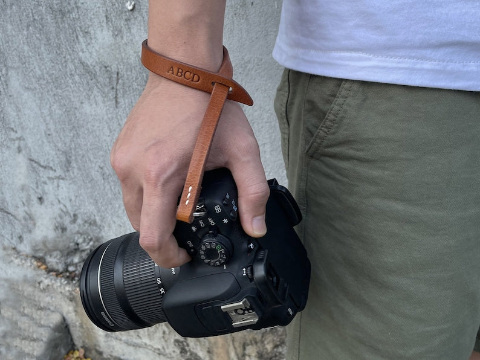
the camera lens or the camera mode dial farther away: The camera lens
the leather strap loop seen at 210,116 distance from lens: 459 millimeters
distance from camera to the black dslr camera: 519 millimeters
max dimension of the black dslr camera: 169 millimeters
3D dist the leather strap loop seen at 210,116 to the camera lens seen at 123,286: 191 millimeters
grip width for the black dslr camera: 119 millimeters
